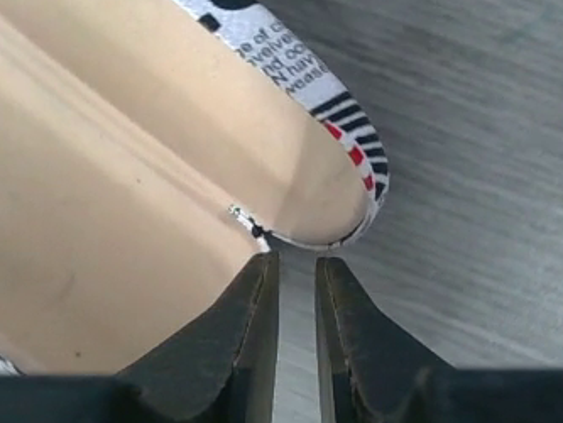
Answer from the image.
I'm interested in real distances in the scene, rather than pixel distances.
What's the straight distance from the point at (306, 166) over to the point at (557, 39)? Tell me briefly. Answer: Straight line: 2.4 inches.
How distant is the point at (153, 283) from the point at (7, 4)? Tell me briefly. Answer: Close to 3.0 inches.
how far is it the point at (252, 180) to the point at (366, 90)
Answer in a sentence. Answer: It comes to 1.3 inches.
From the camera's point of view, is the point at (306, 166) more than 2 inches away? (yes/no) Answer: yes
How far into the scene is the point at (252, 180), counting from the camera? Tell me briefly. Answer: About 6.1 inches from the camera.
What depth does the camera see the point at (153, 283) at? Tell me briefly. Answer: Estimated at 6.5 inches.
